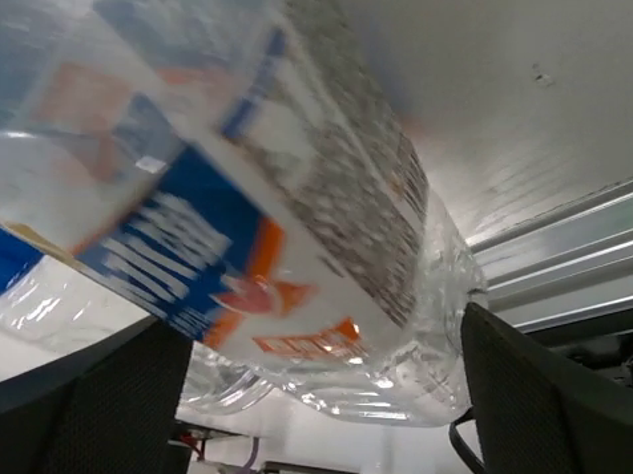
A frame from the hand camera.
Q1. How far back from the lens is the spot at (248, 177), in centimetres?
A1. 9.2 cm

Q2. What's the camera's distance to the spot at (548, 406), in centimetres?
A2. 7.8 cm

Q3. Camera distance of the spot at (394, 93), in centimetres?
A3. 13.3 cm

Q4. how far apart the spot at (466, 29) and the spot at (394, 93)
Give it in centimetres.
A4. 2.5 cm

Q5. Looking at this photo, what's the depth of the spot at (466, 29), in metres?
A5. 0.114 m

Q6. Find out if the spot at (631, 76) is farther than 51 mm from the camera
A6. yes

